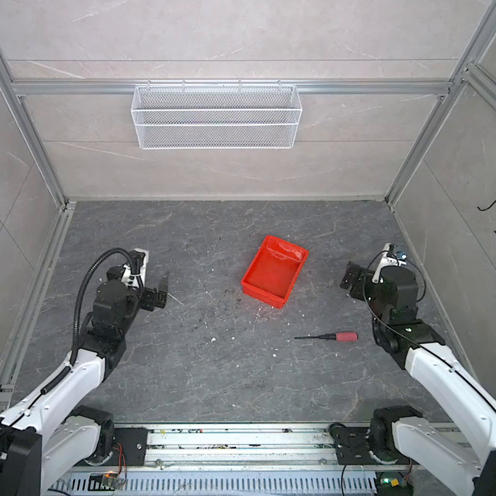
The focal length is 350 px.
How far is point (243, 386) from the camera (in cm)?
83.5
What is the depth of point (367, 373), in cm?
85.8
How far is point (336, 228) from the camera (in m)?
1.155
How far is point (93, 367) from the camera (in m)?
0.574
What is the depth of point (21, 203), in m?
1.024
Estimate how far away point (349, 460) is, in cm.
73.2
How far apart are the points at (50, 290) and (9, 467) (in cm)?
65.5
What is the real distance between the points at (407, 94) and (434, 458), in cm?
88.3
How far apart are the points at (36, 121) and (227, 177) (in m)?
0.618
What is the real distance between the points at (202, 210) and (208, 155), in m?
0.195
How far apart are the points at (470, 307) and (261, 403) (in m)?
0.617
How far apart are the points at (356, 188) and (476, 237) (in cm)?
42.0
